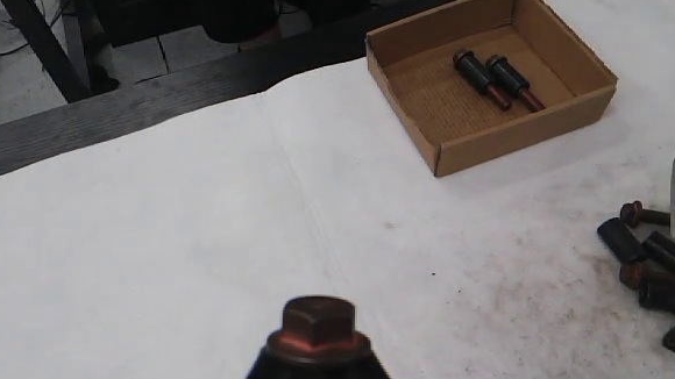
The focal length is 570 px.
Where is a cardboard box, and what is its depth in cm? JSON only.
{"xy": [521, 126], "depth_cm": 45.2}
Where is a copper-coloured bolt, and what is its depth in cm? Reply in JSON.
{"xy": [319, 321], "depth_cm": 10.6}
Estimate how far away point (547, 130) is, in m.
0.47
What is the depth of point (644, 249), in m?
0.41
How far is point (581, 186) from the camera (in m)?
0.46
